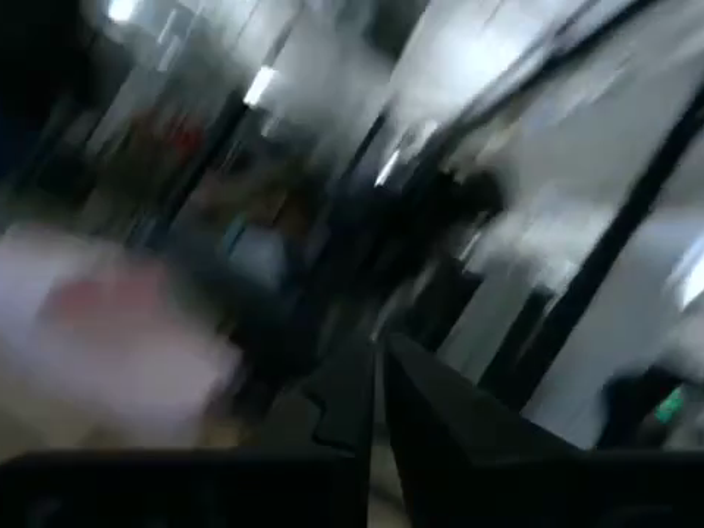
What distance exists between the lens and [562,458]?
0.039 m

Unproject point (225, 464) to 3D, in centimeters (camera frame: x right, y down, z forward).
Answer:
(-0.9, 1.4, 3.3)

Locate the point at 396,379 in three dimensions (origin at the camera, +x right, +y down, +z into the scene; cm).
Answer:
(0.8, 2.1, 8.6)

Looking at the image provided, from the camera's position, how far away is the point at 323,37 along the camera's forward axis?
2898 mm

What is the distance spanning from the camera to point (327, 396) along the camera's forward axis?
71 millimetres

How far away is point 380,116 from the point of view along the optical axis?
2.839m

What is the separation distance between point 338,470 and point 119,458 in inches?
0.61

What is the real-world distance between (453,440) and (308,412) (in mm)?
20

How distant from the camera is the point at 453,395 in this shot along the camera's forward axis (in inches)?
2.85

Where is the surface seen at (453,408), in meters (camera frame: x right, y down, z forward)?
(0.014, 0.021, 0.068)

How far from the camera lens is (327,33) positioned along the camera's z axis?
289.8 cm

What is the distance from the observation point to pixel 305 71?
2890mm

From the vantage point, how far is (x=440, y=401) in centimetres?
7.0

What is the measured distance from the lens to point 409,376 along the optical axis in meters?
0.080
